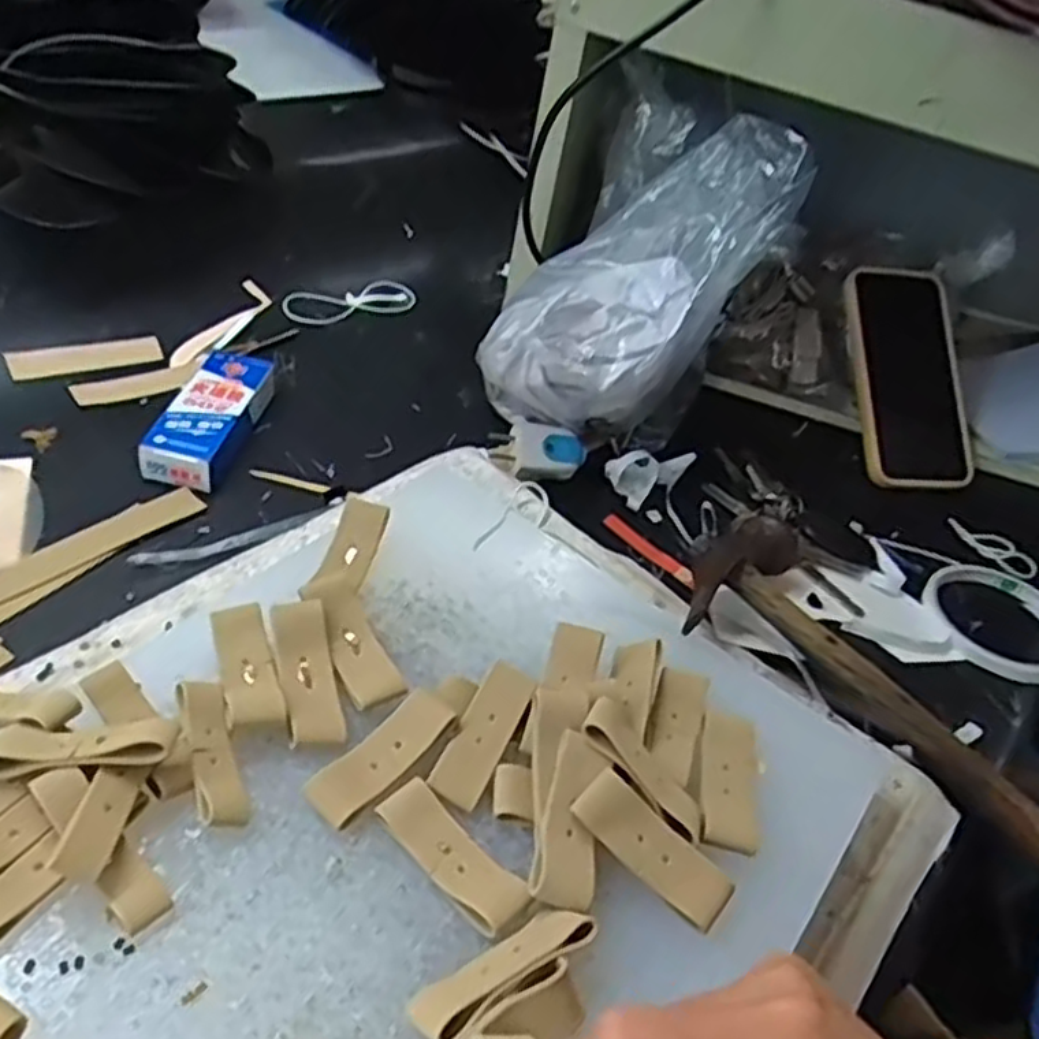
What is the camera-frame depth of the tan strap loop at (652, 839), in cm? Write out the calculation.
Edges: (586, 788), (721, 912)
Real span across the line of sight ≈ 6.5 cm
Span in pixels = sqrt((721 - 586)^2 + (912 - 788)^2) = 183 px
Focal length ≈ 890 px
Distance = focal length * real span / span in pixels = 890 * 6.5 / 183 = 31.6 cm
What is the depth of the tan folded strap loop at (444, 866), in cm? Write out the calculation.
Edges: (390, 794), (514, 917)
Real span across the line of sight ≈ 6.1 cm
Span in pixels = sqrt((514 - 390)^2 + (917 - 794)^2) = 175 px
Distance = focal length * real span / span in pixels = 890 * 6.1 / 175 = 31.0 cm
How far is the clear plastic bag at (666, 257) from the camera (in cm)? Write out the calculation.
Edges: (775, 122), (510, 422)
Real span across the line of sight ≈ 24.9 cm
Span in pixels = sqrt((775 - 510)^2 + (422 - 122)^2) = 400 px
Distance = focal length * real span / span in pixels = 890 * 24.9 / 400 = 55.4 cm
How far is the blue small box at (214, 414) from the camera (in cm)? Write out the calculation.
Edges: (249, 355), (165, 484)
Real span across the line of sight ≈ 9.0 cm
Span in pixels = sqrt((249 - 165)^2 + (484 - 355)^2) = 154 px
Distance = focal length * real span / span in pixels = 890 * 9.0 / 154 = 52.0 cm
